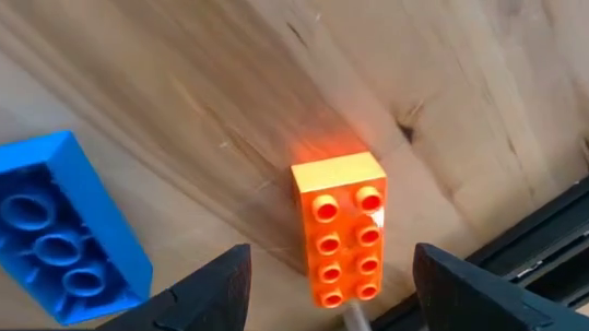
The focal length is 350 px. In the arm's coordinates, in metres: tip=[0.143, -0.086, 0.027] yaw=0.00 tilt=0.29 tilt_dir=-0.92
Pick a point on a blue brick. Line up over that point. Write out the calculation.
Blue brick: pixel (50, 223)
Spot straight below the gripper: (323, 219)
Error right in the picture: about -0.087 m
Error up in the picture: about 0.009 m
Picture right, in the arm's axes = (cos(yaw), sin(yaw)) = (cos(0.00), sin(0.00)) = (1.000, 0.000)
Picture up, in the arm's axes = (-sin(yaw), cos(yaw)) = (0.000, 1.000)
Move = error right * picture right + error up * picture up = -0.087 * (1.000, 0.000) + 0.009 * (0.000, 1.000) = (-0.087, 0.009) m
New position = tip + move = (0.143, -0.086) + (-0.087, 0.009) = (0.056, -0.077) m
Distance to move = sqrt((-0.087)^2 + 0.009^2) = 0.087 m
Lined up before moving (within 0.02 m)? 0.087 >= 0.02, so no
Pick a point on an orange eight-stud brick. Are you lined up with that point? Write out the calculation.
Orange eight-stud brick: pixel (342, 243)
Spot straight below the gripper: (323, 219)
Error right in the picture: about 0.007 m
Error up in the picture: about -0.013 m
Picture right, in the arm's axes = (cos(yaw), sin(yaw)) = (cos(0.00), sin(0.00)) = (1.000, 0.000)
Picture up, in the arm's axes = (-sin(yaw), cos(yaw)) = (0.000, 1.000)
Move = error right * picture right + error up * picture up = 0.007 * (1.000, 0.000) + (-0.013) * (0.000, 1.000) = (0.007, -0.013) m
New position = tip + move = (0.143, -0.086) + (0.007, -0.013) = (0.150, -0.099) m
Distance to move = sqrt(0.007^2 + (-0.013)^2) = 0.015 m
Lined up (within 0.02 m)? 0.015 < 0.02, so yes
